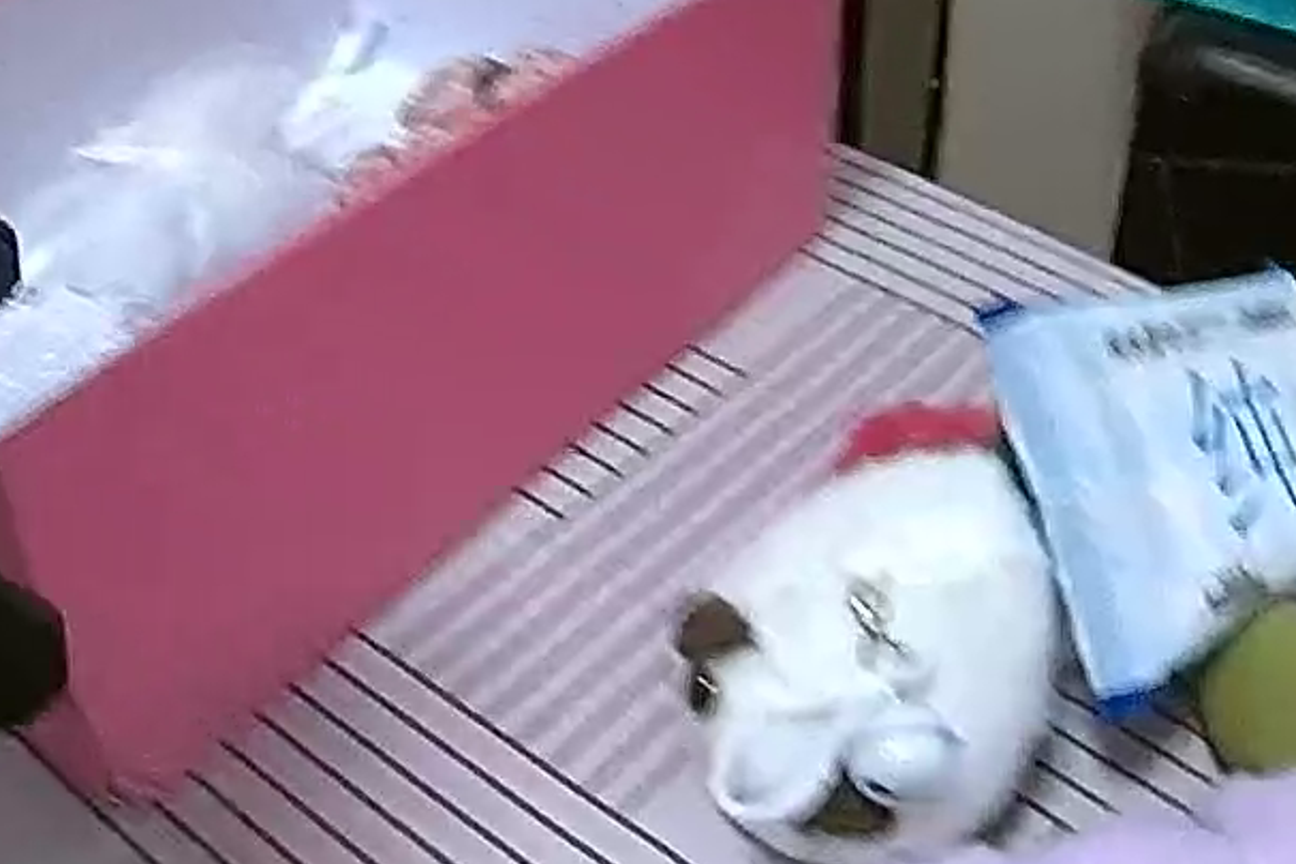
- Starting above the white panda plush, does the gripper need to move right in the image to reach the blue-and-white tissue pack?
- Yes.
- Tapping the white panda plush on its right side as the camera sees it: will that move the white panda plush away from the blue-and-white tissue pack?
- Yes.
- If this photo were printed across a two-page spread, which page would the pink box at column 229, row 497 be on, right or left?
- Left.
